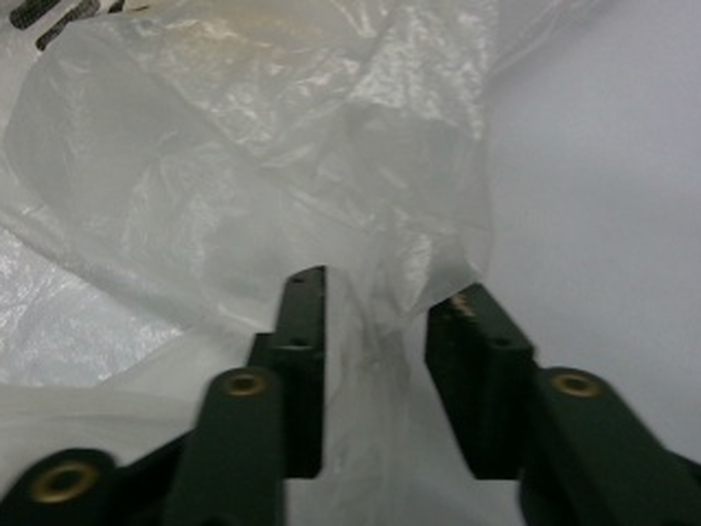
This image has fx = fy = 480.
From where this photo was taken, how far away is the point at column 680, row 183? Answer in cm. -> 14.7
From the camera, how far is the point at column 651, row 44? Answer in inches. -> 6.9
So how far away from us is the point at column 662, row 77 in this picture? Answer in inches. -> 6.7
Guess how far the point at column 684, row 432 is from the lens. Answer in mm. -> 118
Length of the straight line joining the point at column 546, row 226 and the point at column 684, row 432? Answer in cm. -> 6.2
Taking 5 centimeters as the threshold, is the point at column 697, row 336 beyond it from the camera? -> Yes
